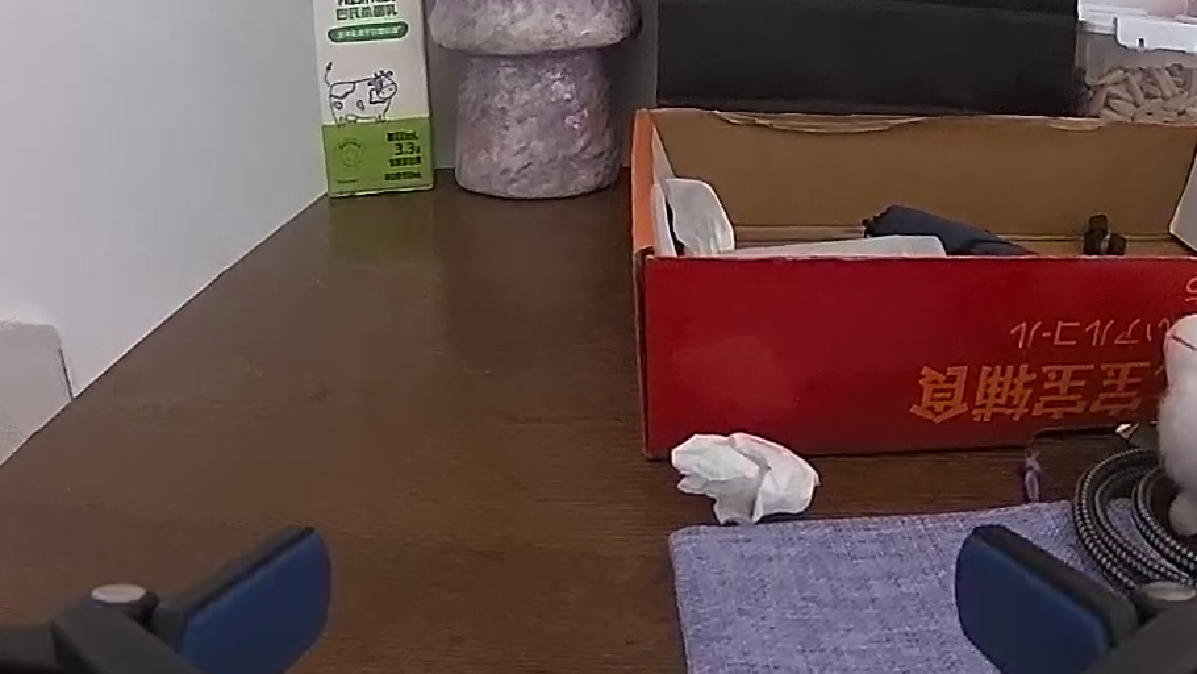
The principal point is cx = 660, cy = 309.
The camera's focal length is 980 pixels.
Input: The camera defines the axes x forward, y left, z up. What's the position of the tissue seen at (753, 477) relative to it in centimeters?
Output: (27.2, -3.1, -5.2)
